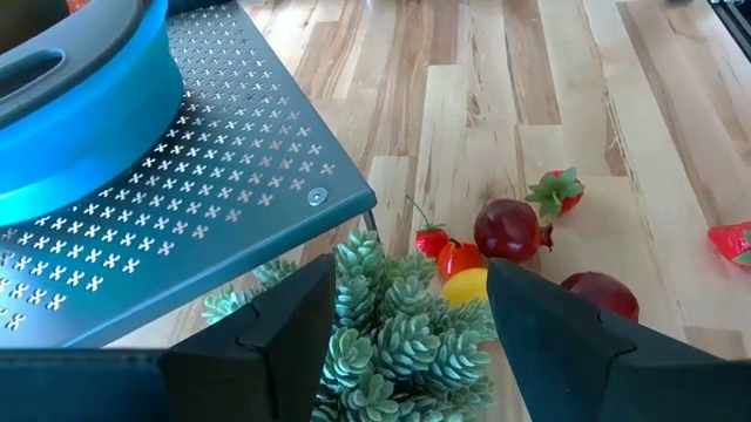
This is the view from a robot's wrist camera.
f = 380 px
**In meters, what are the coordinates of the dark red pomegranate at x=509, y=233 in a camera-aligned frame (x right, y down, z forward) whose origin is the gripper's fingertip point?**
0.084, -0.006, 0.160

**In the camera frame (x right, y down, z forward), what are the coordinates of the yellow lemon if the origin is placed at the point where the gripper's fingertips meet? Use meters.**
0.049, 0.030, 0.146

